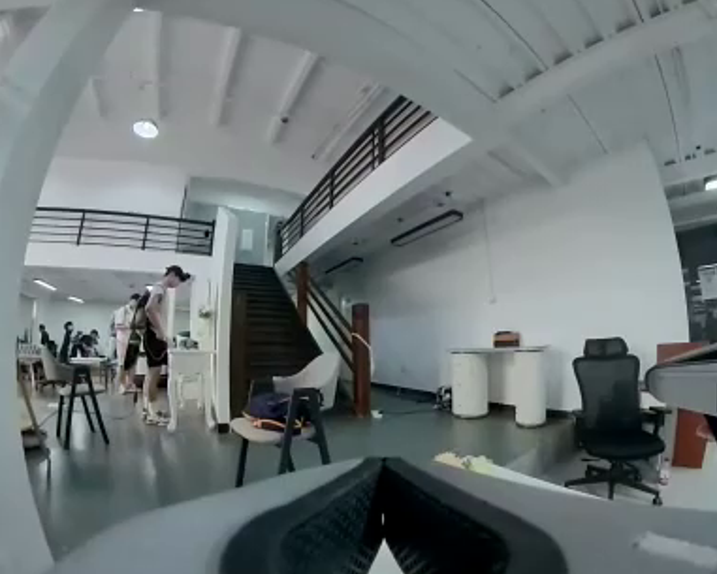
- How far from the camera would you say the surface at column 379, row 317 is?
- About 5.00 m.
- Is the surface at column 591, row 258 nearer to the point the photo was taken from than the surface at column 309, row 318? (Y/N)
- Y.
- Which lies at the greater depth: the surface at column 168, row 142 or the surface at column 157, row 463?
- The surface at column 168, row 142.
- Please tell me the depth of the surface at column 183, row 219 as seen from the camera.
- About 5.70 m.
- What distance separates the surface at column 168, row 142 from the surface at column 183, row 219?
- About 1.79 m.
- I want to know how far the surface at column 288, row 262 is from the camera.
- About 5.76 m.
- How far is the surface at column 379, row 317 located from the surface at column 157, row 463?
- About 3.97 m.
